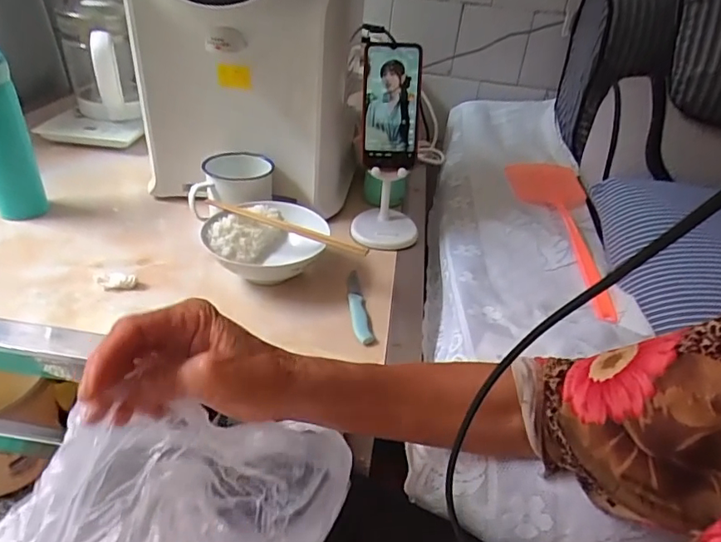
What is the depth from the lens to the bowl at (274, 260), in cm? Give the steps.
Edges: (209, 252), (328, 223)
Real size parallel to the image plane ≈ 15.5 cm
Size in pixels = sqrt((328 - 209)^2 + (252 - 223)^2) = 122 px
Focal length ≈ 500 px
Depth = focal length * real size / size in pixels = 500 * 15.5 / 122 = 63.5 cm
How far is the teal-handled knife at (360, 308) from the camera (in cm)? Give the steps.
Edges: (350, 273), (370, 345)
Real size parallel to the image plane ≈ 9.2 cm
Size in pixels = sqrt((370 - 350)^2 + (345 - 273)^2) = 75 px
Depth = focal length * real size / size in pixels = 500 * 9.2 / 75 = 61.3 cm
